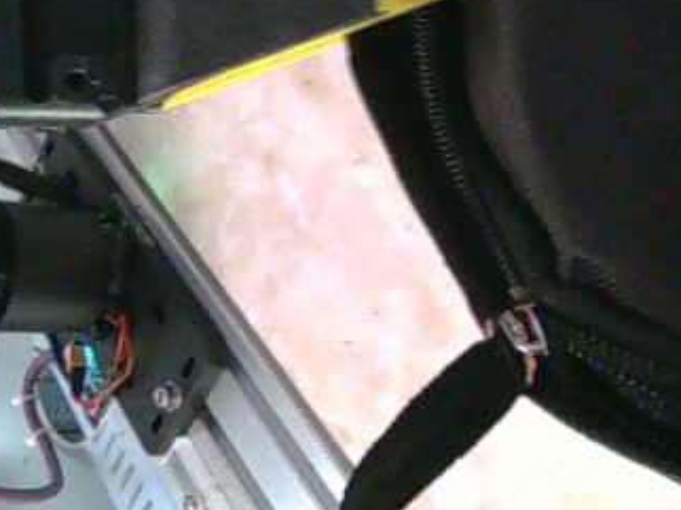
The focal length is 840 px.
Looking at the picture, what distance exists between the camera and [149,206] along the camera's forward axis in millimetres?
416

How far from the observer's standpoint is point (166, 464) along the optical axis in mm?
390

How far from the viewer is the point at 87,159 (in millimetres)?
447

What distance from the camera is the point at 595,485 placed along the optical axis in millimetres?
242

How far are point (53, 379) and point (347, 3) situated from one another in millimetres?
397

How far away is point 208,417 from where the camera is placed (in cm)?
37.6

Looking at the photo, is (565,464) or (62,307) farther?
(62,307)

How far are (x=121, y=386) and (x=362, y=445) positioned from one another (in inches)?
6.04

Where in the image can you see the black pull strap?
(430, 426)

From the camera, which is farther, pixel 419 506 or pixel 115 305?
pixel 115 305

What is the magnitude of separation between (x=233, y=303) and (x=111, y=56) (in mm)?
253

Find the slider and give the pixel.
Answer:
[521, 324]

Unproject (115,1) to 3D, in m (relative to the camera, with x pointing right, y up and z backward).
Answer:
(-0.032, 0.036, -0.118)

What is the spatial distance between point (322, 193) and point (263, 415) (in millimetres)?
96

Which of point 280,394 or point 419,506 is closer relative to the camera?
point 419,506

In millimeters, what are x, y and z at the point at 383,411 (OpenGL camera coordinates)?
(16, -57, -301)

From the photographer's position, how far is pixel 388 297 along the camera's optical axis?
0.993ft

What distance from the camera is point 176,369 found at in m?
0.377

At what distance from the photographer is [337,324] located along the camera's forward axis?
1.049 feet
